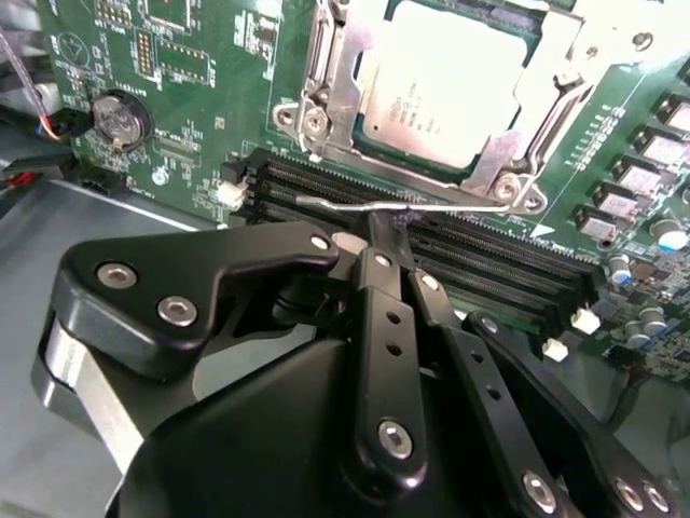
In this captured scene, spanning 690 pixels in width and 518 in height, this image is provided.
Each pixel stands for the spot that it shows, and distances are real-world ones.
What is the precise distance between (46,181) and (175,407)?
0.176m

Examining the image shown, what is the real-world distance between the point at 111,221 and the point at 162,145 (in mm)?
44

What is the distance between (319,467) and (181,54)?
145mm

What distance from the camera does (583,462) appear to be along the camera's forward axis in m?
0.082

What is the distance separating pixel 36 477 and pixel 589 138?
0.628 ft

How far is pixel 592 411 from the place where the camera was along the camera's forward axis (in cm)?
17.6

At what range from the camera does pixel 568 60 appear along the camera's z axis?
0.381 ft

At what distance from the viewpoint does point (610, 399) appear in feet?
0.597

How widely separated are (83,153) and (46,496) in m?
0.141

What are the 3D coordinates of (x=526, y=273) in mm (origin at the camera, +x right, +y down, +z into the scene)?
(73, 7, 170)

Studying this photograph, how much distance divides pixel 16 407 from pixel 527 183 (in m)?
0.177

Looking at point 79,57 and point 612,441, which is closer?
point 612,441

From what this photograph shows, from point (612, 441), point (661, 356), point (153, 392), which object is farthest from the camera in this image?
point (661, 356)

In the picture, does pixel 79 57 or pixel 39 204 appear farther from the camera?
pixel 39 204

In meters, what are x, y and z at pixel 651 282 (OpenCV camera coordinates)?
(0.117, 0.010, 0.161)

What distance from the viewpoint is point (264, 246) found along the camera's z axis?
0.100 metres

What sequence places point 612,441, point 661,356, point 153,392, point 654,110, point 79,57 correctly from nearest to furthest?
point 153,392 → point 612,441 → point 654,110 → point 79,57 → point 661,356

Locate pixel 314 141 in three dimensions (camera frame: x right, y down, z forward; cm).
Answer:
(-1.1, -4.2, 15.5)

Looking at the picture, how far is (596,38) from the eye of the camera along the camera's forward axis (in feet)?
0.368

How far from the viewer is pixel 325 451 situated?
64 mm

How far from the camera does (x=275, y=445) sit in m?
0.062

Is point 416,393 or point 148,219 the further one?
point 148,219

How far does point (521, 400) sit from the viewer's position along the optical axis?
0.100 meters
